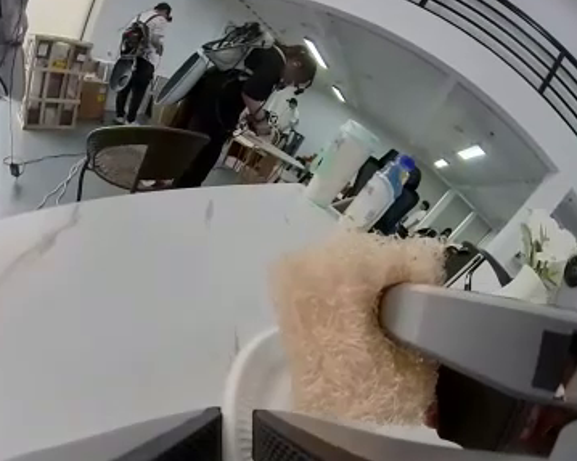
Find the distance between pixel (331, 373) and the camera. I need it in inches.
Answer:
4.1 in, roughly.
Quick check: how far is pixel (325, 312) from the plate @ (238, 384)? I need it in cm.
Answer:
Estimated: 6.5 cm.
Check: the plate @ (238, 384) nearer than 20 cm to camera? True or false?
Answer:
true
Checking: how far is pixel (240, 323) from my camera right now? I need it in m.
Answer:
The camera is 0.154 m from pixel (240, 323).
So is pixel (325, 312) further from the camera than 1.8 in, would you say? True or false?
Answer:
true
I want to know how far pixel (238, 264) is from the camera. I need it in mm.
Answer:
It's about 209 mm away.
